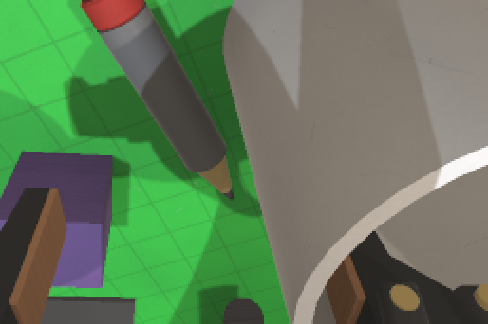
| lens-to-mug at [431, 105] distance | 2.3 in |
| lens-to-marker distance | 5.3 in |
| lens-to-block at [78, 203] distance | 5.9 in |
| lens-to-pixel [135, 228] distance | 7.8 in |
| gripper lateral delta to the mug at [431, 105] | right by 1.3 in |
| the block at [78, 203] offset from gripper (L/R) | left by 1.5 in |
